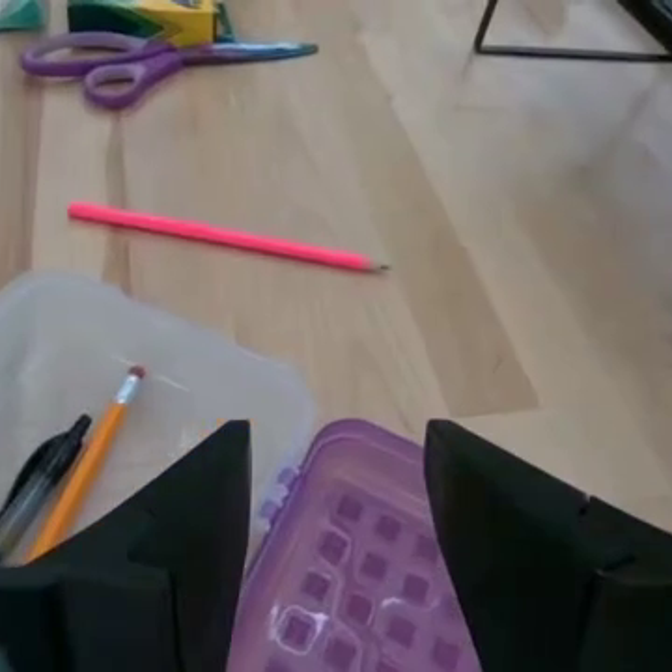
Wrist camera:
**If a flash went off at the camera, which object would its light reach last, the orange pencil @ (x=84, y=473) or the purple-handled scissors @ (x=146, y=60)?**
the purple-handled scissors

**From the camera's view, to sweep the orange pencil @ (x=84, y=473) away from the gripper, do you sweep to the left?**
yes

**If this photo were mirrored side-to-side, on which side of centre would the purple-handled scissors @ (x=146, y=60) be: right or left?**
right

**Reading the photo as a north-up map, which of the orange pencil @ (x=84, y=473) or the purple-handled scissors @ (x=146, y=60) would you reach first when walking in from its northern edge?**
the purple-handled scissors

